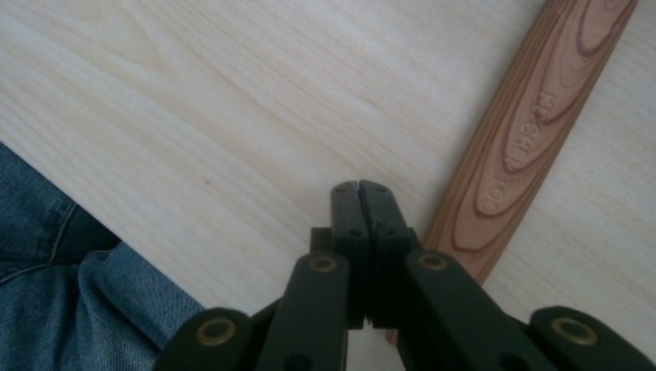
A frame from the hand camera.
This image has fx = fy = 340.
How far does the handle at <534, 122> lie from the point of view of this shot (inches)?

3.9 inches

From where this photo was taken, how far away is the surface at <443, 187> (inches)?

4.5 inches

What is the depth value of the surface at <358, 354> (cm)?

11.8 centimeters

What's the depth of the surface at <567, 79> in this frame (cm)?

9.7 centimeters

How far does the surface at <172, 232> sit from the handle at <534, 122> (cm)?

12.6 centimeters

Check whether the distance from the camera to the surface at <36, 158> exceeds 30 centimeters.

no

